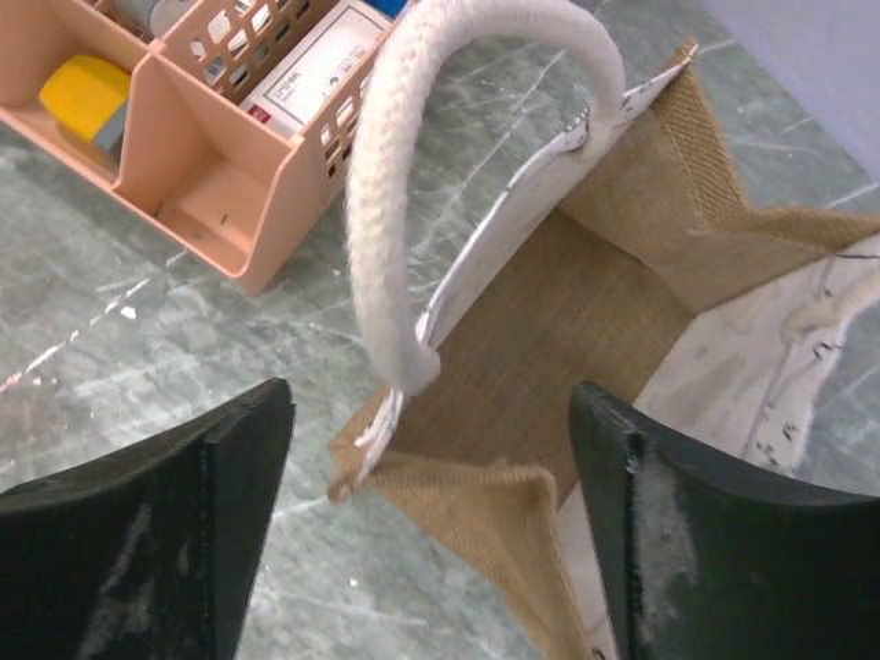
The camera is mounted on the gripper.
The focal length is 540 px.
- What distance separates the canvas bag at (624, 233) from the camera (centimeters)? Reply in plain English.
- Somewhere near 29.1 cm.
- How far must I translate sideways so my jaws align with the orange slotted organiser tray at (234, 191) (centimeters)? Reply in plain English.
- Probably 13.0 cm left.
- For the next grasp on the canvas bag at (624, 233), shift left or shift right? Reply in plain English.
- The canvas bag at (624, 233)? right.
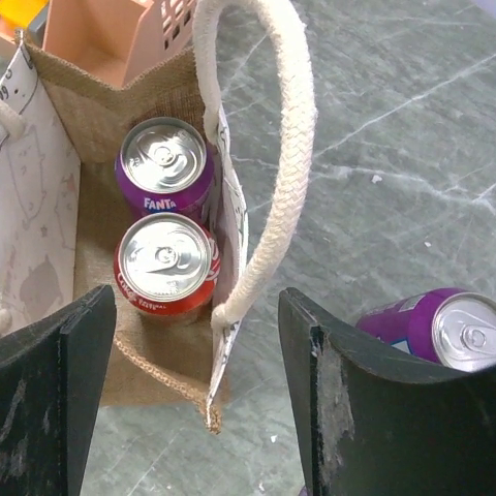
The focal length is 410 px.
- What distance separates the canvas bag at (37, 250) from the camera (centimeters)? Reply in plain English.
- Somewhere near 28.9 cm.
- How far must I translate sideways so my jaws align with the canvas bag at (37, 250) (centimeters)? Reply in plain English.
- Probably 12.2 cm left.
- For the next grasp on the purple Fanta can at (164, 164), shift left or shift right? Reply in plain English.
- The purple Fanta can at (164, 164)? left.
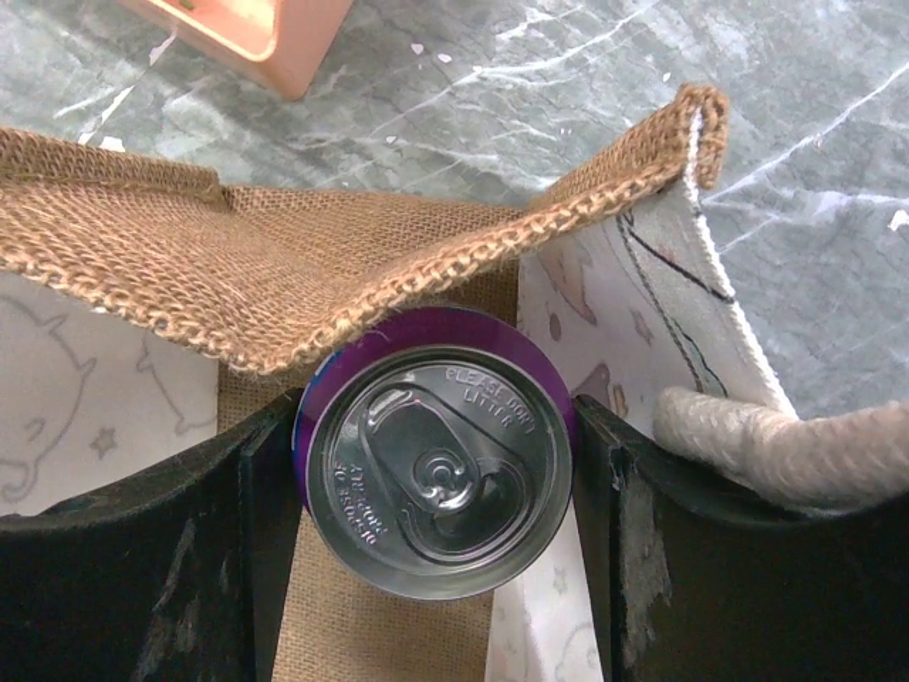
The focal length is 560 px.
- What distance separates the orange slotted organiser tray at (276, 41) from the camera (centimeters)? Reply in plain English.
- Somewhere near 16.8 cm.
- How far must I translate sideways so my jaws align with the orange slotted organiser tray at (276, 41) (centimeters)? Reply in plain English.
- Probably 5.5 cm left.
